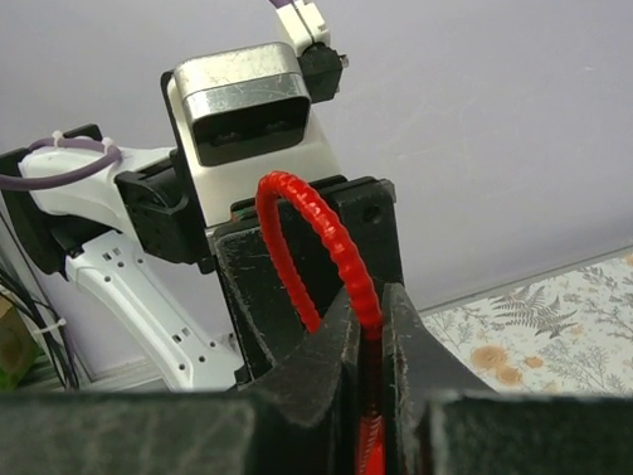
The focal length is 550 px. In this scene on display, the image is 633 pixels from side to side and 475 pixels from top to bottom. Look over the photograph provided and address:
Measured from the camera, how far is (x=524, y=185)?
81.9cm

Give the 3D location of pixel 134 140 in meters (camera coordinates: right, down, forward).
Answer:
(-0.226, -0.121, 0.705)

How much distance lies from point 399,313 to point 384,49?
0.649 m

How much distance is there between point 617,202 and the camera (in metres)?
0.857

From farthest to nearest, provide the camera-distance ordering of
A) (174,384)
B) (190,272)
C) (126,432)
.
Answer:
(190,272) > (174,384) > (126,432)

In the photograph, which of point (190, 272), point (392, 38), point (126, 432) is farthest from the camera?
point (190, 272)

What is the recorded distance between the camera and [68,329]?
0.791 m

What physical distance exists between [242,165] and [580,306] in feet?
2.111

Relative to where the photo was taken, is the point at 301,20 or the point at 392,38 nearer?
the point at 301,20

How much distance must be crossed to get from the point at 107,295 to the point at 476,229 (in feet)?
1.802

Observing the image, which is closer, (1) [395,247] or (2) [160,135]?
(1) [395,247]

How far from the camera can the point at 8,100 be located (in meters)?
0.665

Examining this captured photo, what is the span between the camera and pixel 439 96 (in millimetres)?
742

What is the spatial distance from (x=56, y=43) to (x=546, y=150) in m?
0.671

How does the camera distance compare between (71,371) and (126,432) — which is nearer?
(126,432)

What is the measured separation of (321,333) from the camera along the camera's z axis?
0.107 metres

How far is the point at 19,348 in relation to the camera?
34.13 inches

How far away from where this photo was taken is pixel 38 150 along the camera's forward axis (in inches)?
19.25

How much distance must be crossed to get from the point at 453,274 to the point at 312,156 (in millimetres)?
689

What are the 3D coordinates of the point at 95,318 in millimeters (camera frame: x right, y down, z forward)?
(-303, 111, 789)

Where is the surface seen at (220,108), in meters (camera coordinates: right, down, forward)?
(-0.030, -0.042, 0.179)

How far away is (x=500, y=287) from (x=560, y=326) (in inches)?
6.80

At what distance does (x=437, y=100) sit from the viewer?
744mm
